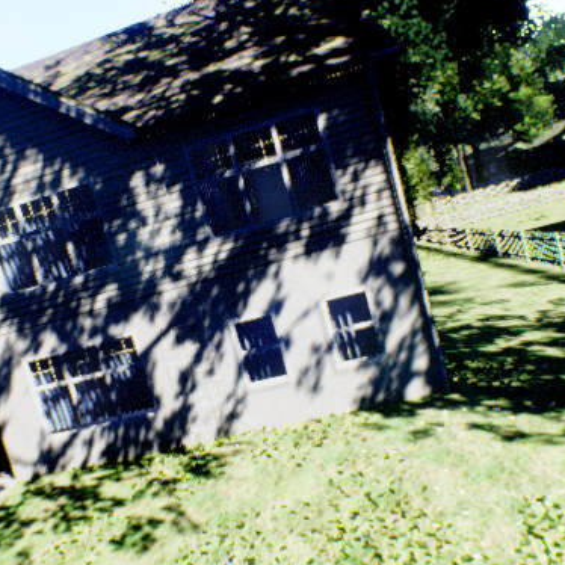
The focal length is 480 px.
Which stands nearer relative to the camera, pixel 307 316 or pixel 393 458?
pixel 393 458

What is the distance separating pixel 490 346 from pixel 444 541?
23.6 ft

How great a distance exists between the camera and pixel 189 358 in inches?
416

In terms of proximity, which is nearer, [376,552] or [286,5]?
[376,552]

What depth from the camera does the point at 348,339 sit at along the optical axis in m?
10.9

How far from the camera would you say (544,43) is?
74031 millimetres

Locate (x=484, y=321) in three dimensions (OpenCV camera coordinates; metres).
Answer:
(5.60, 1.08, 14.77)

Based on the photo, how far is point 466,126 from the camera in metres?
76.8

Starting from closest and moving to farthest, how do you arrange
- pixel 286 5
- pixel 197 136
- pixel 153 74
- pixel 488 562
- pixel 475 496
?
pixel 488 562, pixel 475 496, pixel 197 136, pixel 153 74, pixel 286 5

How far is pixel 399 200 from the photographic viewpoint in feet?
32.8

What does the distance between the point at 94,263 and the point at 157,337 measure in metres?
2.25

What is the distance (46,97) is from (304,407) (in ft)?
27.9

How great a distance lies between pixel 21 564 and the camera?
7587 mm

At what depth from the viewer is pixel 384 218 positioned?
10.2m

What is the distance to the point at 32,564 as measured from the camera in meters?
7.53

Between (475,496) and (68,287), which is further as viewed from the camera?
(68,287)

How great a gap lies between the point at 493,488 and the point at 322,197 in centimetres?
607

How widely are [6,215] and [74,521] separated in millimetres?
6635

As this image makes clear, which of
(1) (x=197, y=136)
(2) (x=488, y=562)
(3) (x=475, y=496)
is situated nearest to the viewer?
(2) (x=488, y=562)

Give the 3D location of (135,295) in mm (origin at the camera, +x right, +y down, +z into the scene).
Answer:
(-3312, 278, 10390)

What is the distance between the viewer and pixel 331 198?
34.6ft

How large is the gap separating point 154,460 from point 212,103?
25.3ft

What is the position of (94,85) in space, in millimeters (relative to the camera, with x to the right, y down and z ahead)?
(-4906, -5125, 11908)
